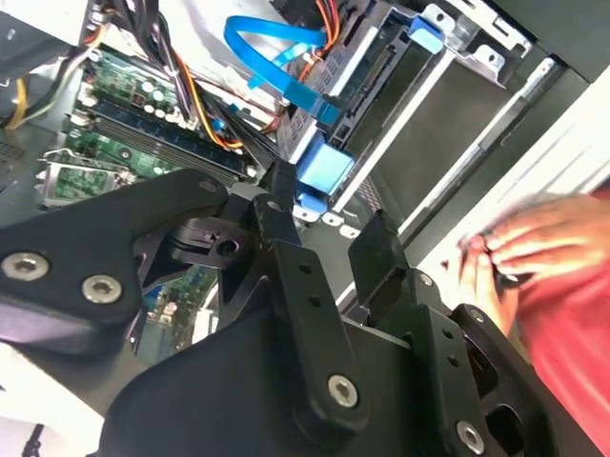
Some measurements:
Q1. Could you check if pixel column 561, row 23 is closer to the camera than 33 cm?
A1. yes

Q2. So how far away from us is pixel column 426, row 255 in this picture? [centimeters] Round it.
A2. I'd estimate 24 cm.

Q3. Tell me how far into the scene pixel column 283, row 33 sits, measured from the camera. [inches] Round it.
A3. 8 in or so.

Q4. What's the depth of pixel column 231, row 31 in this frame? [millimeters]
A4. Maybe 172 mm.

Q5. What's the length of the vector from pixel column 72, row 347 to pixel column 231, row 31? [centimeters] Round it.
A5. I get 15 cm.

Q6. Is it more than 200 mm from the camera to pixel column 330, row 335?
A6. no

